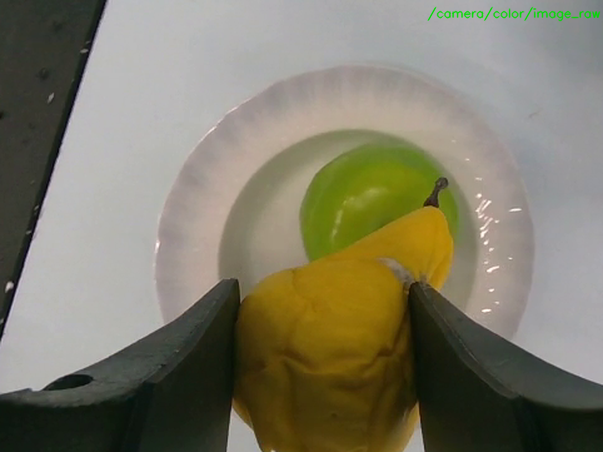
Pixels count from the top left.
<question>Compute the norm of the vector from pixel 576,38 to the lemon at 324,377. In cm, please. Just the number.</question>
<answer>29.1</answer>
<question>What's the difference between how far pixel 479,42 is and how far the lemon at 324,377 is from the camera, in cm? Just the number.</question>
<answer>17.4</answer>
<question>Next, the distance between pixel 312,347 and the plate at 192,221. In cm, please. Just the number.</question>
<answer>14.6</answer>
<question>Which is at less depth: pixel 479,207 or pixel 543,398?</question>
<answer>pixel 543,398</answer>
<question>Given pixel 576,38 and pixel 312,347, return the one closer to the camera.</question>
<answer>pixel 312,347</answer>
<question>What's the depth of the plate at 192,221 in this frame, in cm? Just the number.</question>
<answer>24.9</answer>
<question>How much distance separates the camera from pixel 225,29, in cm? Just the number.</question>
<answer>27.1</answer>
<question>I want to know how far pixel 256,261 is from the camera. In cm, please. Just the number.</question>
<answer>27.4</answer>
